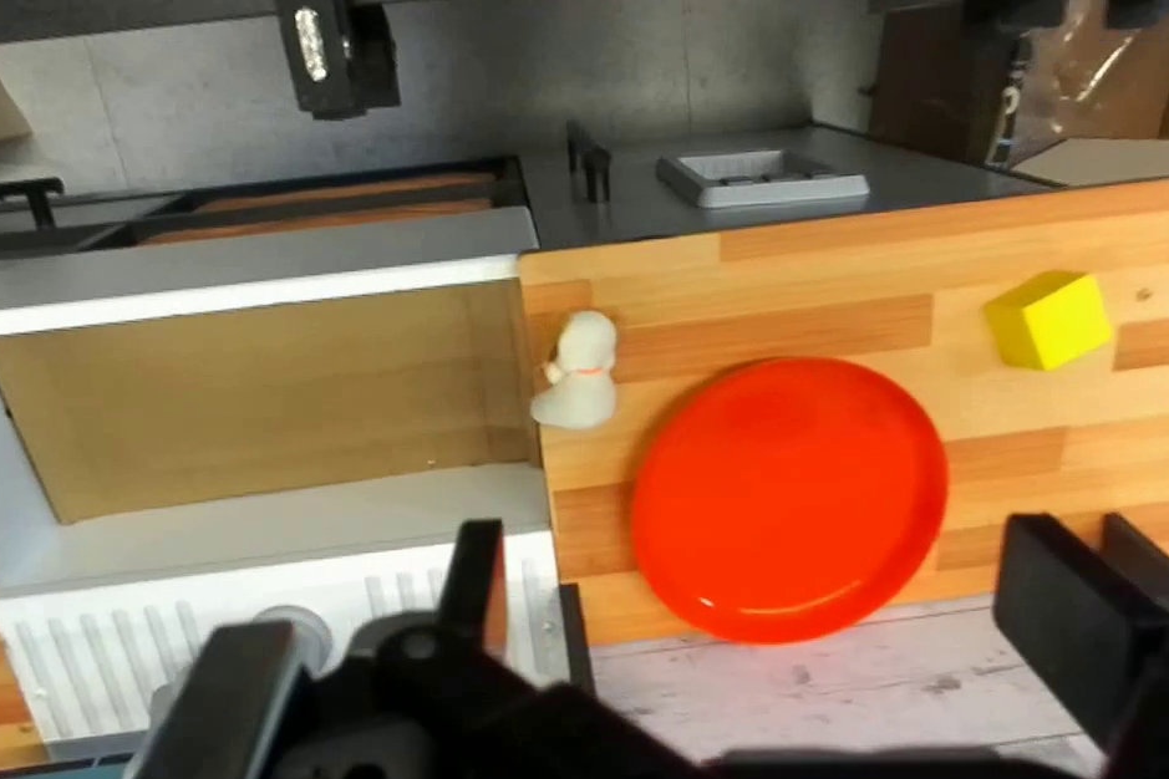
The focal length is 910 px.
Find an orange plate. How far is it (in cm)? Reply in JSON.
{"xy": [787, 497], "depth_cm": 52.5}
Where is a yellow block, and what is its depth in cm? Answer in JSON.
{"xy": [1050, 319], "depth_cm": 46.4}
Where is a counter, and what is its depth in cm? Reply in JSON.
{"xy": [801, 269], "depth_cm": 48.1}
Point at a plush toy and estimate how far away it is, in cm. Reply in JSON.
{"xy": [582, 373], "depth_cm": 44.8}
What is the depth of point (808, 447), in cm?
51.5
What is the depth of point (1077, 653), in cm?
13.7
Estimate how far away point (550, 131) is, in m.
0.977
